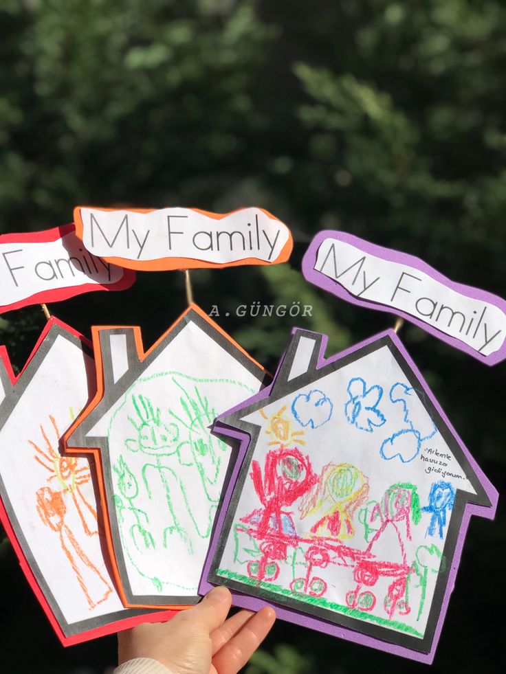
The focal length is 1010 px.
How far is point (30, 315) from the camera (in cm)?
77.0
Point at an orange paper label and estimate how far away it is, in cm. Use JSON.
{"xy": [183, 237], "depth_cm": 71.9}
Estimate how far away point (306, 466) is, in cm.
70.9
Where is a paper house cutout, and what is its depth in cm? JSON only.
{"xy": [348, 497], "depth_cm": 70.6}
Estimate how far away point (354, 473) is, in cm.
70.7
